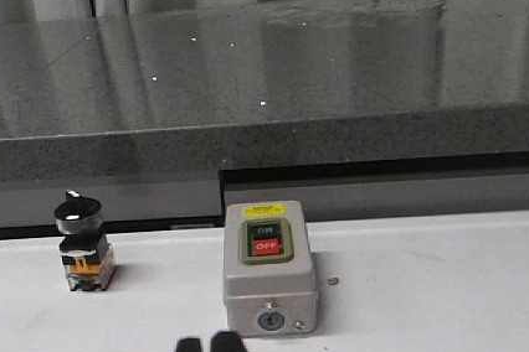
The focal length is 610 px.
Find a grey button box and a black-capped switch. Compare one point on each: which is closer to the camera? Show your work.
Grey button box: at (268, 270), depth: about 37.3 cm
Black-capped switch: at (85, 246), depth: about 44.2 cm
Comparison: 37.3 < 44.2
Closer to the camera: grey button box
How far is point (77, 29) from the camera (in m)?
0.967
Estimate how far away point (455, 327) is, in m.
0.378
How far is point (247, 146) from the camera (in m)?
0.484
